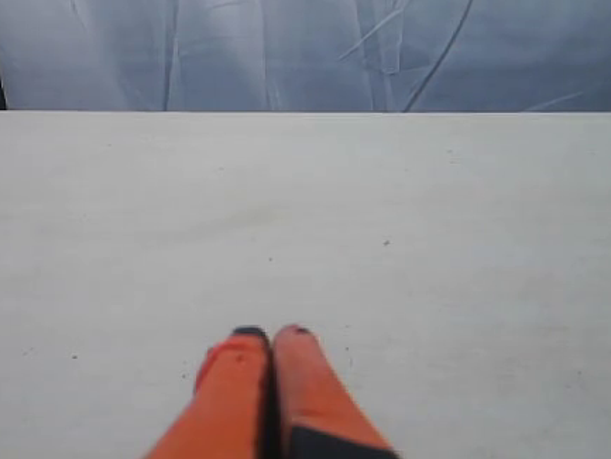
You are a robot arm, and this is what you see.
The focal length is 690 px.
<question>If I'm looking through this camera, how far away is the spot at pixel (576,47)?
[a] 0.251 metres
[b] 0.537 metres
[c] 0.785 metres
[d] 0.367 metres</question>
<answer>[c]</answer>
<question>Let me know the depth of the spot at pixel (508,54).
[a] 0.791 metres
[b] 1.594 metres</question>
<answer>[a]</answer>
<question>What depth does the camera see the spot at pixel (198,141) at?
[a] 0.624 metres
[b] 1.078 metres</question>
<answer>[a]</answer>
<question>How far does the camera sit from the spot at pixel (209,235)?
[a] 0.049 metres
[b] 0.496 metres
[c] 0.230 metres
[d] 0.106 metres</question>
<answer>[b]</answer>
